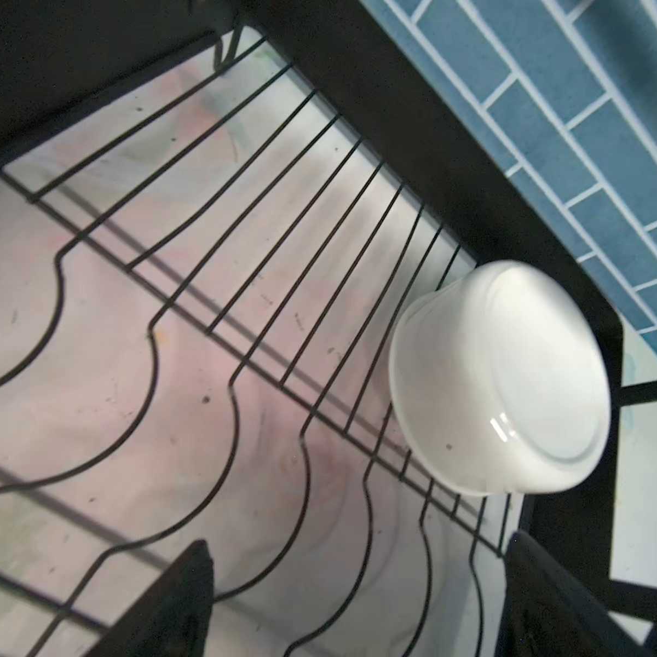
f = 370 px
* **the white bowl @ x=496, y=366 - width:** 10.9 centimeters
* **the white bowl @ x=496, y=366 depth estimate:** 15.5 centimeters
